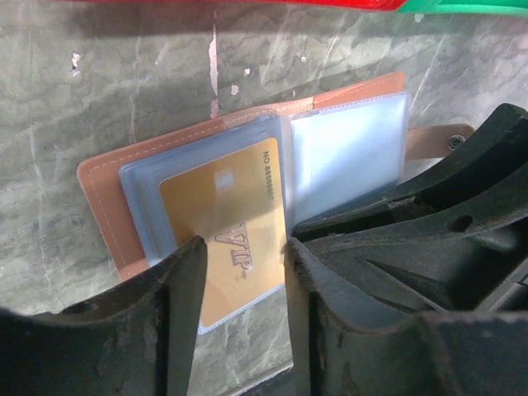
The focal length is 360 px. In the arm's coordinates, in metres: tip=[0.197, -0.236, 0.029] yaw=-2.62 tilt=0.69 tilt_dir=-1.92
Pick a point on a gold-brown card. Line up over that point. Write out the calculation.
Gold-brown card: pixel (223, 197)
Spot straight below the gripper: (228, 227)
Offset right in the image ≈ -0.002 m
Offset up in the image ≈ 0.015 m
Image right, in the arm's axes = (cos(yaw), sin(yaw)) = (cos(-2.62), sin(-2.62)) = (-0.867, -0.498)
Image up, in the arm's axes = (-sin(yaw), cos(yaw)) = (0.498, -0.867)
Move = offset right · image right + offset up · image up = -0.002 · (-0.867, -0.498) + 0.015 · (0.498, -0.867) = (0.009, -0.012) m
New position = tip + move = (0.197, -0.236) + (0.009, -0.012) = (0.206, -0.248) m
Distance to move = √(0.009² + (-0.012)²) = 0.015 m
Lined up already (within 0.02 m)? 0.015 < 0.02, so yes
